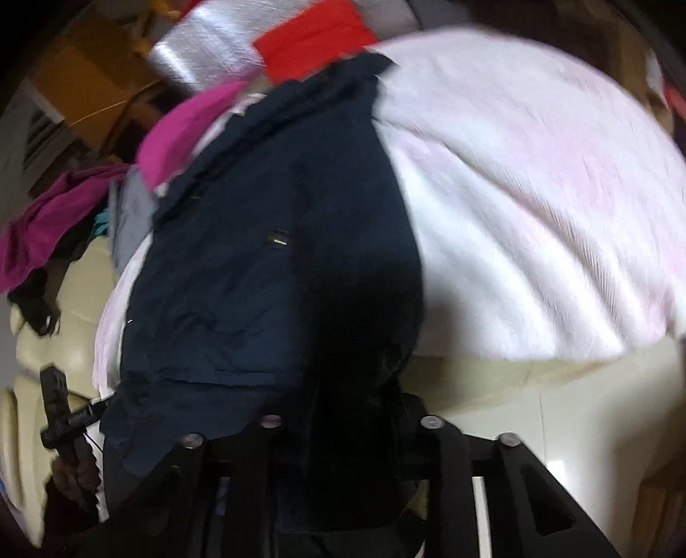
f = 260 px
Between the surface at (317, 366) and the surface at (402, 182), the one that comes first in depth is the surface at (317, 366).
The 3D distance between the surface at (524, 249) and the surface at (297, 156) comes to 7.6 in.
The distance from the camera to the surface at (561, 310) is 4.2 in.
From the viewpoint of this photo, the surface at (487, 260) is 4.9 in away.
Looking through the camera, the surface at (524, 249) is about 4.5 in away.
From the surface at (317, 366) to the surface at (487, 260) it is 4.0 in.
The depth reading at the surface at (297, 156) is 8.1 in.
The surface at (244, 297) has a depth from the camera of 6.2 in.
